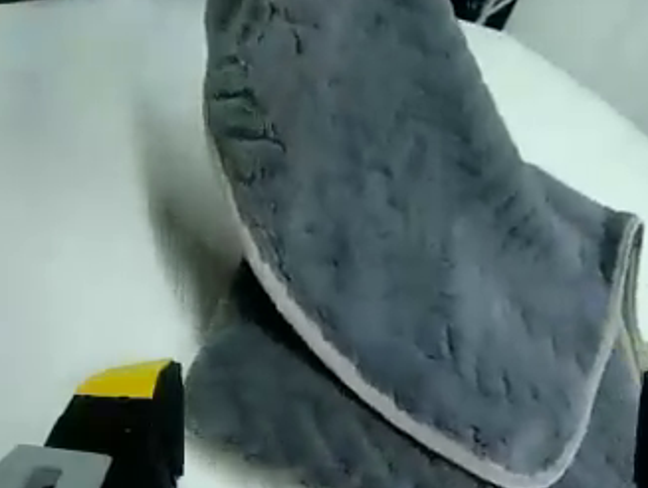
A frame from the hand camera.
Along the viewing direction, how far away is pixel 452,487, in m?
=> 0.145 meters.
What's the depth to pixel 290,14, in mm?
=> 148 millimeters.
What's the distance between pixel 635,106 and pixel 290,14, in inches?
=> 104.6 inches.
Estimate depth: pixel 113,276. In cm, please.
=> 18.8 centimeters.
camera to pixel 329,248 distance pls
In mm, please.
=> 166 millimeters.
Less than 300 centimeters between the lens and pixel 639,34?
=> Yep.
